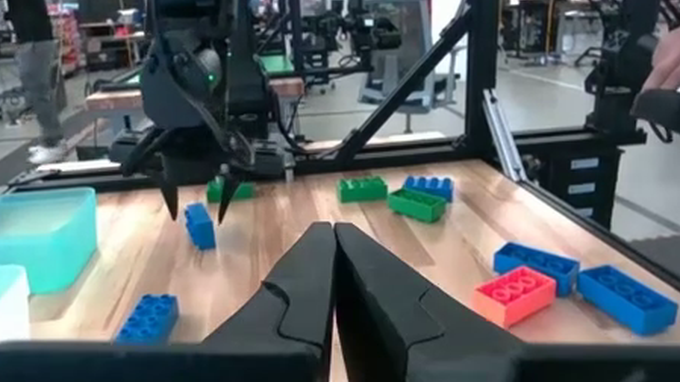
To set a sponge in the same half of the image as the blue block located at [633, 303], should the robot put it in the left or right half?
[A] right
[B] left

A

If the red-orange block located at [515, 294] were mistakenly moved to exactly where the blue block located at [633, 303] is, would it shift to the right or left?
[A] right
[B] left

A

